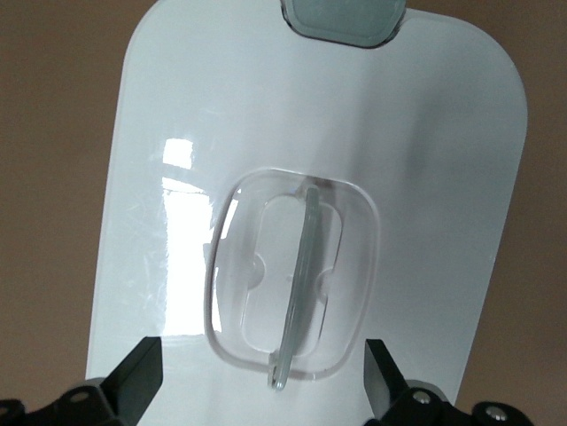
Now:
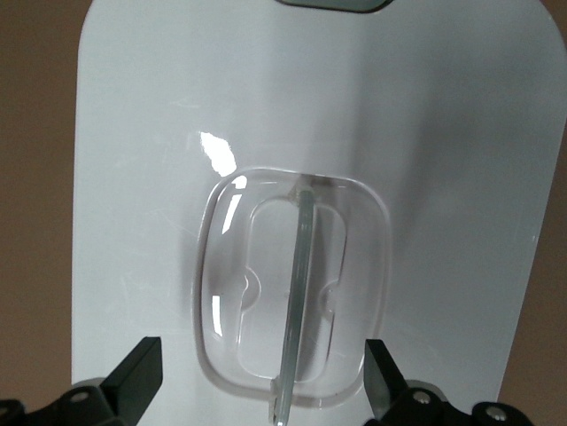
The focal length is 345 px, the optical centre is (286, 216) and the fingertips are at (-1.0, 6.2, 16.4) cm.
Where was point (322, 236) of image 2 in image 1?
[322, 229]
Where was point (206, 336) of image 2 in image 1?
[215, 315]
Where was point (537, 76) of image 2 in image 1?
[502, 116]
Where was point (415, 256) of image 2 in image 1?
[398, 253]
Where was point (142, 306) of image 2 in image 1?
[160, 283]
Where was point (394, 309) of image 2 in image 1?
[378, 300]
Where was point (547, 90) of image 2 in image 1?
[509, 128]
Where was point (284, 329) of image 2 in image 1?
[285, 310]
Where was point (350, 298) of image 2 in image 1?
[342, 285]
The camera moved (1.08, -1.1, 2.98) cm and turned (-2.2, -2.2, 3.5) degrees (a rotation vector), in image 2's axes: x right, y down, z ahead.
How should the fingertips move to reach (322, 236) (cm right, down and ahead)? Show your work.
Match in image 1: (322, 229)
Lens distortion: small
Without the rotation = (322, 229) rotated by (2.2, 2.2, -3.5) degrees = (336, 213)
Disparity in y = 213 - 236 = -23 px
Pixels from centre = 213 - 216 = -3 px
Depth = (focal length * move down - pixels from centre * move ahead) / disparity = (345 * (-1.1) - (-3) * 2.98) / (-23) = (-379.5 - (-8.94)) / (-23) = -370.56 / (-23) = 16.1 cm
Right of the camera = (x - centre x) * depth / focal length = (322 - 286) * 16.1 / 345 = 1.7 cm
Down from the camera = (y - centre y) * depth / focal length = (236 - 216) * 16.1 / 345 = 0.9 cm
From the fingertips = (right, down, depth) - fingertips = (1.7, 0.9, 16.1) - (-1.0, 6.2, 16.4) = (2.7, -5.3, -0.3) cm
Would closing now pinch that exact spot? no
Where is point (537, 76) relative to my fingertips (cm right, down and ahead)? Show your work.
Match in image 1: (502, 116)
Lens distortion: small
Without the rotation = (502, 116) rotated by (2.2, 2.2, -3.5) degrees = (517, 85)
Disparity in x = 517 - 537 = -20 px
Pixels from centre = 517 - 286 = 231 px
Depth = (focal length * move right - pixels from centre * move ahead) / disparity = (345 * 1.08 - 231 * 2.98) / (-20) = (372.6 - 688.38) / (-20) = -315.78 / (-20) = 15.8 cm
Right of the camera: about 11.7 cm
Down from the camera: about -6.5 cm
From the fingertips = (right, down, depth) - fingertips = (11.7, -6.5, 15.8) - (-1.0, 6.2, 16.4) = (12.7, -12.7, -0.6) cm
Would closing now pinch that exact spot? no
